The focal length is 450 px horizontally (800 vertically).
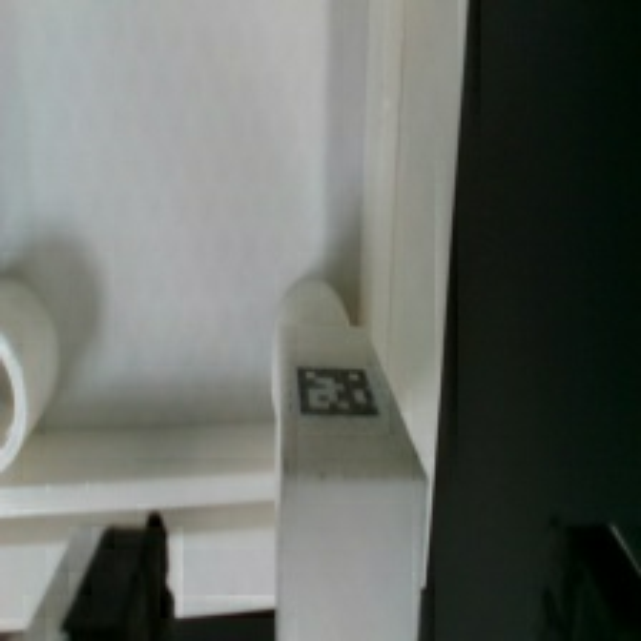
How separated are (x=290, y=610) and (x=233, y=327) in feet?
0.32

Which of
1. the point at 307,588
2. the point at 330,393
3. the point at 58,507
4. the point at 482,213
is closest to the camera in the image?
the point at 307,588

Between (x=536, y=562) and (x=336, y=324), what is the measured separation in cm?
13.2

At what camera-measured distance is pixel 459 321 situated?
197mm

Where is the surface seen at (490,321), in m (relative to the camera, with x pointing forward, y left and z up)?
(0.199, -0.073, -0.002)

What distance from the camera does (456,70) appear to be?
0.496 ft

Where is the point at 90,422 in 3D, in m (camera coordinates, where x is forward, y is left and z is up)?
(0.182, 0.094, -0.024)

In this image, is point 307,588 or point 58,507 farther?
point 58,507

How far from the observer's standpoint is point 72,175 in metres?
0.17

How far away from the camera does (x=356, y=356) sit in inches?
5.49

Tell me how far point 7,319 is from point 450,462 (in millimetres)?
180

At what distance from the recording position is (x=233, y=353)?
0.18 m

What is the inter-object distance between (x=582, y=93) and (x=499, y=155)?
0.121 feet

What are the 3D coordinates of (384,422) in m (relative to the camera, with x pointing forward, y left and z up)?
(0.111, -0.015, -0.015)

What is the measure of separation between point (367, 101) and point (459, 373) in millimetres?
79

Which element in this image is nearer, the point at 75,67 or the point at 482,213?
the point at 75,67

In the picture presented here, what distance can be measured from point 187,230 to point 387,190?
77 millimetres

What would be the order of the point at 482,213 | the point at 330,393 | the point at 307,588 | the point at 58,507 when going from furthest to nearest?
the point at 482,213, the point at 58,507, the point at 330,393, the point at 307,588

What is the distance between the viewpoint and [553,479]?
21.7 centimetres

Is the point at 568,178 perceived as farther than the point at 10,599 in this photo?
Yes

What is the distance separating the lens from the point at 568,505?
221 mm

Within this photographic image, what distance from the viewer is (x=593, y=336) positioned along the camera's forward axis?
207mm

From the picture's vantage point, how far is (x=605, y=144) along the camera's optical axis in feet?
0.63
